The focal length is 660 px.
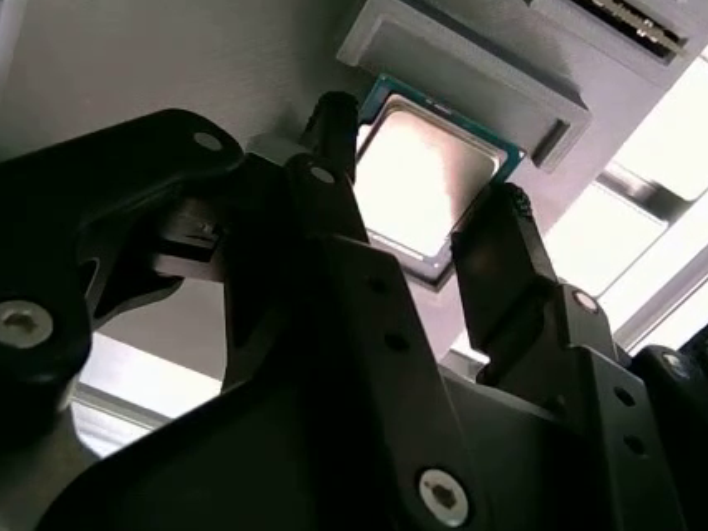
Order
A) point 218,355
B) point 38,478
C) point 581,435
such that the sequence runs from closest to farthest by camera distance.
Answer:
point 38,478 < point 581,435 < point 218,355

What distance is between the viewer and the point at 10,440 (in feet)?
0.215

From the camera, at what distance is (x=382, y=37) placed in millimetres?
137

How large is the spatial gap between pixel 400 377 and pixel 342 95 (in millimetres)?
84

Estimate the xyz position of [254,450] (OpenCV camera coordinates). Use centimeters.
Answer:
(-1.0, 1.9, 6.9)

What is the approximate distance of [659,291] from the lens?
0.647 feet

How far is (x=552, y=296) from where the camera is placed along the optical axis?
0.121m

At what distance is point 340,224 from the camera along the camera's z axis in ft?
0.334

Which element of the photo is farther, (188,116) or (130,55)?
(130,55)

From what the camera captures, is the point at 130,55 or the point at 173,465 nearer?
the point at 173,465

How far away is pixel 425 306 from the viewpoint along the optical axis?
193 mm

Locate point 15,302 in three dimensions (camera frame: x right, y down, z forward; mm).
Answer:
(-35, 4, 69)

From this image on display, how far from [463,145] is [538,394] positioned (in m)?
0.059

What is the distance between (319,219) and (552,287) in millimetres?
49

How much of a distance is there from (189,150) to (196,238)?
0.014 m

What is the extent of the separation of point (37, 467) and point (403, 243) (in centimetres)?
10.5

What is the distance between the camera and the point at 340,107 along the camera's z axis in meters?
0.139

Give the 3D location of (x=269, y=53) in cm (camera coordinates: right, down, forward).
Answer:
(-2.0, -5.0, 15.1)

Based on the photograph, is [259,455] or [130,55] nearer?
[259,455]

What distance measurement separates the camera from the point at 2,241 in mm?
74

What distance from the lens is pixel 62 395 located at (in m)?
0.067

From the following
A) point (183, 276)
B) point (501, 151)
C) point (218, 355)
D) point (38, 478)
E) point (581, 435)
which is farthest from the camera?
point (218, 355)

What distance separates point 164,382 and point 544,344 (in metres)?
0.152
